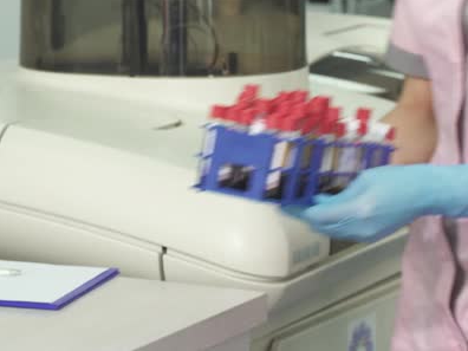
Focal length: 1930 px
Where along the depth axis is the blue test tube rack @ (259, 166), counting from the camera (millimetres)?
I'd estimate 2071 mm.
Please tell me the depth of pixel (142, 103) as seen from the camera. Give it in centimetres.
Somewhere near 267.8 cm.
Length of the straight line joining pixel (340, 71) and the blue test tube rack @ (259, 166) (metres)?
My estimate is 1.002 m.
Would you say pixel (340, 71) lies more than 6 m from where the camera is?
nope
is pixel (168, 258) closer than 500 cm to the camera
yep
